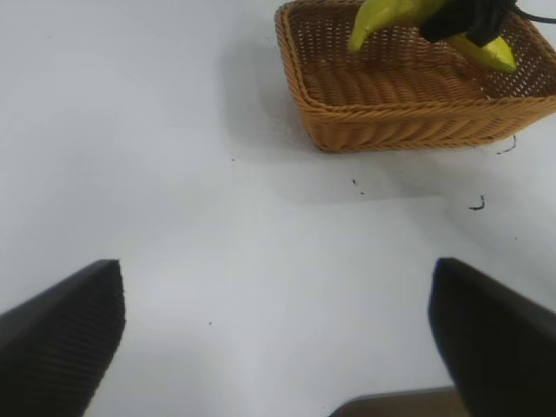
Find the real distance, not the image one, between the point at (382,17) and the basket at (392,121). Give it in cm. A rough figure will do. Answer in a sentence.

I'd say 8 centimeters.

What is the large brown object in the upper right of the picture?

A woven wicker basket

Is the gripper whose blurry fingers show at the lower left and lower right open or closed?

It is open, with its two fingers far apart.

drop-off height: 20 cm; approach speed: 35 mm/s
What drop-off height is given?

The drop-off height is 20 cm.

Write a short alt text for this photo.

A brown woven basket with something yellow at it sits on a white surface, seen from a gripper's camera.

